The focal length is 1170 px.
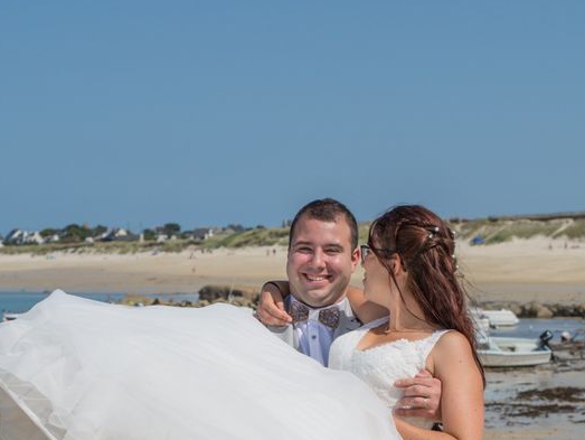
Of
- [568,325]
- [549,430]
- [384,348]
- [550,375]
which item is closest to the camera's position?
[384,348]

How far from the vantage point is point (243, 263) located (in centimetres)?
6875

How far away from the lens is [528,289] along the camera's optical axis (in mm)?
47761

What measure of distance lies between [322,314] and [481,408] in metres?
1.08

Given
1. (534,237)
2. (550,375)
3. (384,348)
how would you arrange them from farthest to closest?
(534,237) → (550,375) → (384,348)

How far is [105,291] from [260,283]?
386 inches

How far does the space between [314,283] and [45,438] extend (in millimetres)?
1525

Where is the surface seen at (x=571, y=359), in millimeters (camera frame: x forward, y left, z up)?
(26018, -6192, -3110)

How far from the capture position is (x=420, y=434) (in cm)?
391

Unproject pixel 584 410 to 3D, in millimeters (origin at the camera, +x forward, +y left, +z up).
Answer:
(17688, -4413, -2875)

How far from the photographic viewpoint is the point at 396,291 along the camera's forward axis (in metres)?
4.30

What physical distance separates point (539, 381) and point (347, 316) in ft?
58.9

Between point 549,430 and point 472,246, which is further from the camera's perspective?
point 472,246

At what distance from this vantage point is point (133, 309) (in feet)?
13.3

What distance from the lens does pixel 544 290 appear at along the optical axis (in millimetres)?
46831

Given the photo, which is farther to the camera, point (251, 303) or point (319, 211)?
point (251, 303)

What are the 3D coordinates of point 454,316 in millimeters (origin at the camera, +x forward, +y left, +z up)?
(4193, -582, -345)

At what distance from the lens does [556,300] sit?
140 ft

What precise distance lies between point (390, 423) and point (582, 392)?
55.8 ft

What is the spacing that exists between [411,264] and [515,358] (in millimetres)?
20980

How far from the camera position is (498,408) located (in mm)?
18384

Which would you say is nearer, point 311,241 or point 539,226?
point 311,241

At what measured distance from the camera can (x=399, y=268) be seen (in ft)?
14.0
